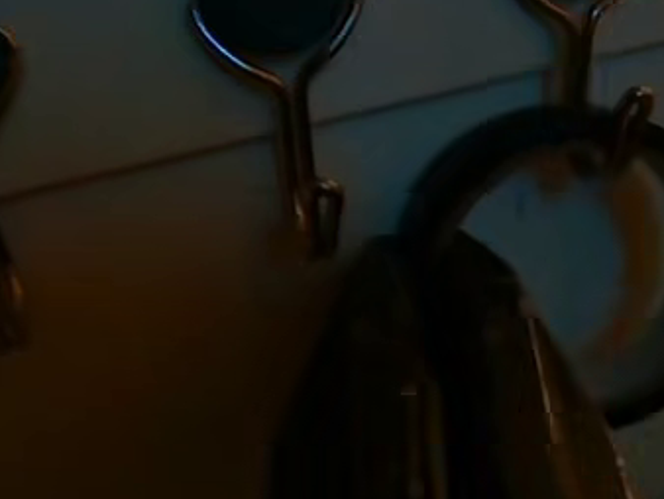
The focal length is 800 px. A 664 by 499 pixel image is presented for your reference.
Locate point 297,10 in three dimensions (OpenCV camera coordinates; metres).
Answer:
(-0.004, -0.030, 0.098)

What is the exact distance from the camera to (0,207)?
0.100m

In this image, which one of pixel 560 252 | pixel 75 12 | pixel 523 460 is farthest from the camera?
pixel 560 252

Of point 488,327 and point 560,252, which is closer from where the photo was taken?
point 488,327

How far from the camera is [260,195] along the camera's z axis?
108 mm

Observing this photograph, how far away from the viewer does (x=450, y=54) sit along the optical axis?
0.108 m

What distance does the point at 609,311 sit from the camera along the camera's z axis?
0.406ft

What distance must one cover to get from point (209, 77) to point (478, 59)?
37 mm

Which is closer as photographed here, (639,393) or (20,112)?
(20,112)

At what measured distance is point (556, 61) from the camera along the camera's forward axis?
4.42 inches

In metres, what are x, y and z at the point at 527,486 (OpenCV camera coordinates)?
(0.016, 0.019, 0.067)

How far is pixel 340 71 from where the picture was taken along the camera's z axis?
4.11 inches

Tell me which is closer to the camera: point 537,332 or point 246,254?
point 537,332

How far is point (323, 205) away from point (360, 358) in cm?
3.5

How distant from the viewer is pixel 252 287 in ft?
0.366

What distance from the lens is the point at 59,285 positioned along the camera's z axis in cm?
10.5

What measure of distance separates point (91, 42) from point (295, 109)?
2.6 cm

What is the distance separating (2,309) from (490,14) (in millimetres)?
74

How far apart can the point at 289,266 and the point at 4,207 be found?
37 mm

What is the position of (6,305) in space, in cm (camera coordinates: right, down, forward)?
(-4.0, 0.7, 10.2)

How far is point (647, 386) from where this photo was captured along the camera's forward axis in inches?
4.92

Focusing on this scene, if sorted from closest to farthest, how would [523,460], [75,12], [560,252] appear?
1. [523,460]
2. [75,12]
3. [560,252]
